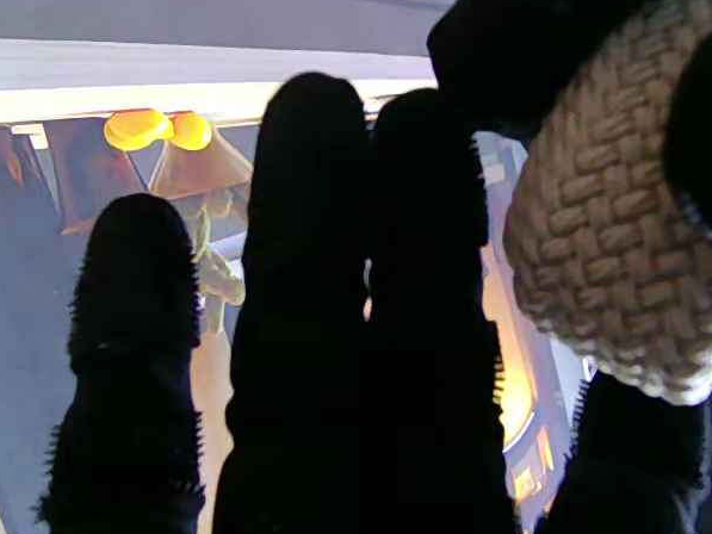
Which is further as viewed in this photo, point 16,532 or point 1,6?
point 1,6

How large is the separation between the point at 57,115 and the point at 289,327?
38.7cm

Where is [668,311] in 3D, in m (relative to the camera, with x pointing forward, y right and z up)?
(0.088, 0.044, -0.006)

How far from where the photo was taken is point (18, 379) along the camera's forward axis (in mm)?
380

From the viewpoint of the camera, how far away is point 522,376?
1.035 meters

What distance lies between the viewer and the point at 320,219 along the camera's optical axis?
10.1 cm

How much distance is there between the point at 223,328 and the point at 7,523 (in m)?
0.191

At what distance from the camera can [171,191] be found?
48.7 centimetres

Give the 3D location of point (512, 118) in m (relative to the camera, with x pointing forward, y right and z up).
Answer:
(0.107, 0.026, 0.025)

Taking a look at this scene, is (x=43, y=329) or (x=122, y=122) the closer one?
(x=43, y=329)

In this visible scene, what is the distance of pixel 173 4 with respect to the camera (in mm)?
528

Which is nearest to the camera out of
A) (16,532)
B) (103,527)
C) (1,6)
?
(103,527)

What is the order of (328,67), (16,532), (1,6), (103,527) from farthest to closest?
(328,67)
(1,6)
(16,532)
(103,527)

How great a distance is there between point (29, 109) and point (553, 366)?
95.8 centimetres

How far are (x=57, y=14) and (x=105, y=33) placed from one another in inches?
1.37

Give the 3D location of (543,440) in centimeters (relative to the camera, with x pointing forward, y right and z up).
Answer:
(107.0, 31.2, -28.6)

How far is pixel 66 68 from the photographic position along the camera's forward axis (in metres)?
0.436

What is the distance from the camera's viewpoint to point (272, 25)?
0.633 m

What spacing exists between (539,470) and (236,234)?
2.425 feet

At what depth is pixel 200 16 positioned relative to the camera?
0.552m

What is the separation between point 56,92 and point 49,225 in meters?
0.089

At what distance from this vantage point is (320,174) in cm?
10.1
